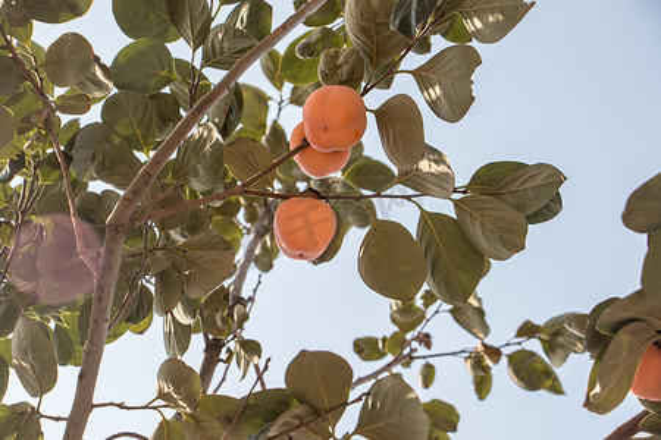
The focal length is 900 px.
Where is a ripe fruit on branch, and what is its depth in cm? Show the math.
Position in the image: (334, 118)
Edges: (326, 151), (342, 85)
Apparent size = √((342 − 326)² + (151 − 85)²) = 68 px
True size ≈ 6.6 cm
Depth = focal length × true size / apparent size = 900 × 6.6 / 68 = 87.4 cm
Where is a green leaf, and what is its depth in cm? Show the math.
Position in the image: (448, 258)
Edges: (431, 213), (464, 302)
Apparent size = √((464 − 431)² + (302 − 213)²) = 95 px
True size ≈ 10.4 cm
Depth = focal length × true size / apparent size = 900 × 10.4 / 95 = 98.5 cm
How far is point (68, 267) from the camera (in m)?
1.036
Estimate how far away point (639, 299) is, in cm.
80.8
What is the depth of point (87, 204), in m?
1.055
